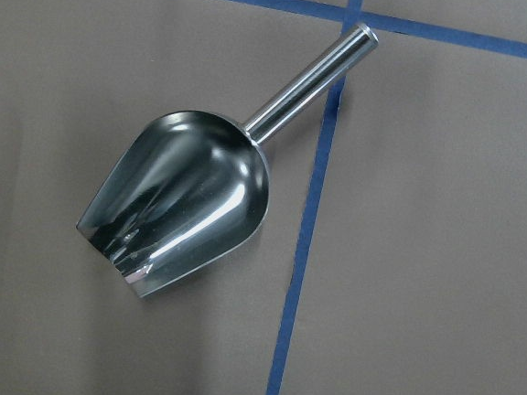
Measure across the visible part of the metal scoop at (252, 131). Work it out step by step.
Actual size ≈ 22.9 cm
Edge pixels: (111, 262), (366, 26)
Apparent size = sqrt((366 - 111)^2 + (262 - 26)^2) = 347 px
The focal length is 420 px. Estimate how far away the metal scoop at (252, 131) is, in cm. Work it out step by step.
Distance = focal length * actual size / apparent size = 420 * 22.9 / 347 = 27.7 cm
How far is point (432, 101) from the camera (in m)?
0.301
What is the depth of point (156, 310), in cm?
32.0
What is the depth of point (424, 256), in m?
0.313
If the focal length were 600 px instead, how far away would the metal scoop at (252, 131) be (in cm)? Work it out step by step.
Distance = focal length * actual size / apparent size = 600 * 22.9 / 347 = 39.6 cm
